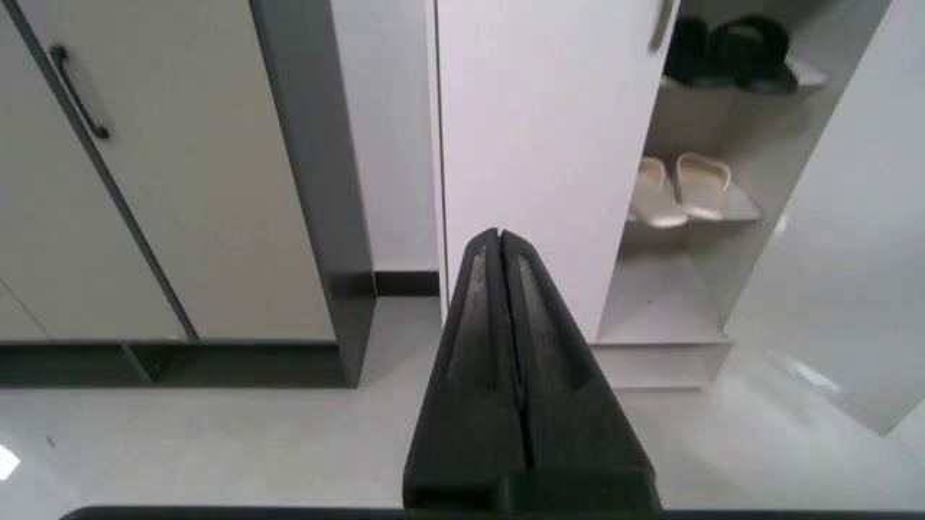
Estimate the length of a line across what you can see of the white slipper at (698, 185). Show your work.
Physical size: about 6.8 cm
Edges: (678, 181), (725, 191)
Size in pixels = sqrt((725 - 678)^2 + (191 - 181)^2) = 48 px
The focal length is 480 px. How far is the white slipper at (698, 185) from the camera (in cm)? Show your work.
Depth = focal length * physical size / size in pixels = 480 * 6.8 / 48 = 68.0 cm
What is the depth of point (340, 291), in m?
0.741
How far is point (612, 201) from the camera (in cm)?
58.4
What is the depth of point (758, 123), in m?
0.680
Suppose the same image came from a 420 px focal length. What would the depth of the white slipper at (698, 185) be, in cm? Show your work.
Depth = focal length * physical size / size in pixels = 420 * 6.8 / 48 = 59.5 cm
